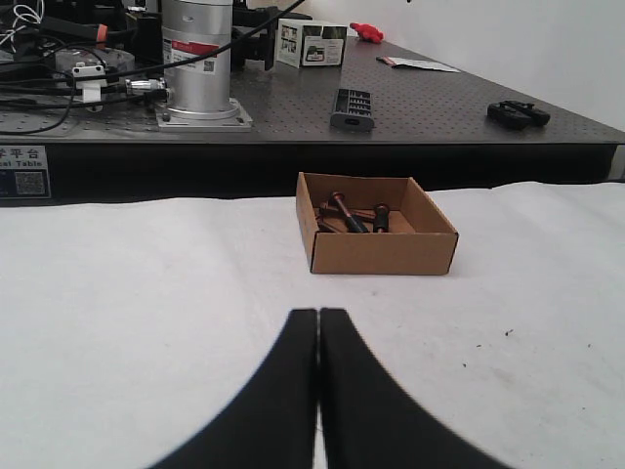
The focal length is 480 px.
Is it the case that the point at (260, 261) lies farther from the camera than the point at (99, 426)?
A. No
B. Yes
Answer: B.
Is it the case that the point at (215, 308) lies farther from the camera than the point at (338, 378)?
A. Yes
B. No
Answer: A.
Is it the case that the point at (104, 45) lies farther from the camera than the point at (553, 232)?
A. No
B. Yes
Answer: B.
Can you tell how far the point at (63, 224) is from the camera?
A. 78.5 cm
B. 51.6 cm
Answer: B.
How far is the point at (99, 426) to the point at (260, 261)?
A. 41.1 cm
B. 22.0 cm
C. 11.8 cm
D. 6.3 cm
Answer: B.
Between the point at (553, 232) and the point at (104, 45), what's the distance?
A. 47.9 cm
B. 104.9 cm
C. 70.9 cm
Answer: C.
